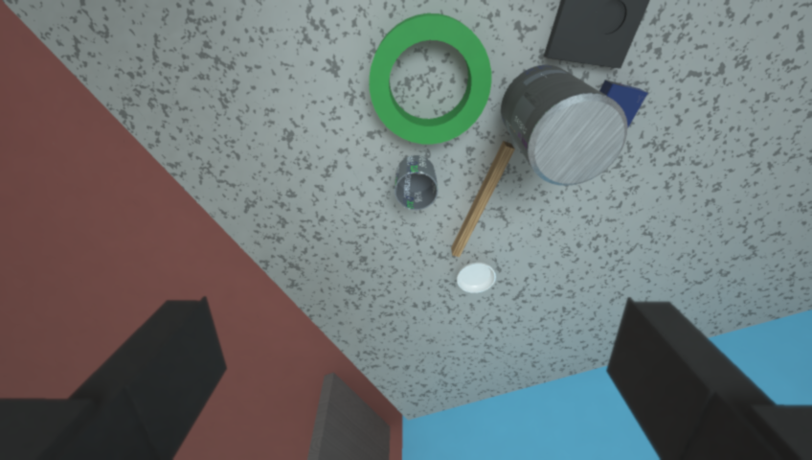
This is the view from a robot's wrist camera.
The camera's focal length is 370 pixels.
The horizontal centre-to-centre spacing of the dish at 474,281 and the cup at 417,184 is 169 mm.
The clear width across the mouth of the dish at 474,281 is 48 mm.
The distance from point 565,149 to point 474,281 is 259 mm.
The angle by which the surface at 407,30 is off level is 0°.
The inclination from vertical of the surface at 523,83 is 0°.
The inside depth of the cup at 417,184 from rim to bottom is 37 mm.
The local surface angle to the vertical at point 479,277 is 90°.
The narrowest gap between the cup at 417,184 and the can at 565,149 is 84 mm.
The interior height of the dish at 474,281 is 8 mm.
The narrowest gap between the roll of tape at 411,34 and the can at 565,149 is 19 mm.
